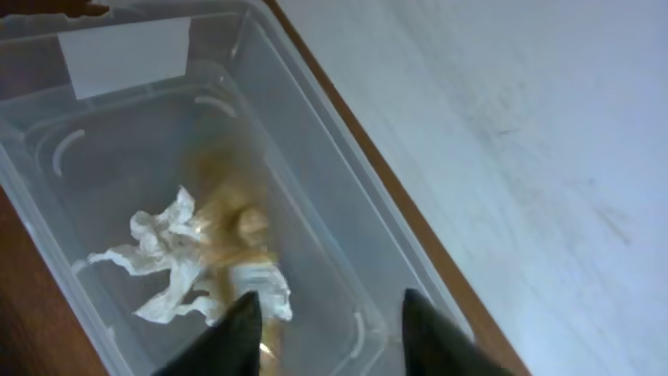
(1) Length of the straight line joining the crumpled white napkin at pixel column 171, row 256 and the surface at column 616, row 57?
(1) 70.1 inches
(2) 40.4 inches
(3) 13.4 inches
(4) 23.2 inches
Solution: 3
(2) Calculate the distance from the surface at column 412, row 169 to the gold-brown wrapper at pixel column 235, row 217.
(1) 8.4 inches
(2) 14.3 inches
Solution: 1
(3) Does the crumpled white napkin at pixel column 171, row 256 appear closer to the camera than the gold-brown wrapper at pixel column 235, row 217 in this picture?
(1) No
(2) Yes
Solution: 2
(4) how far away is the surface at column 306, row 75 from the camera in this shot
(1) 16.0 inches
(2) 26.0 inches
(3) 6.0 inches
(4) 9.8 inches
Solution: 1
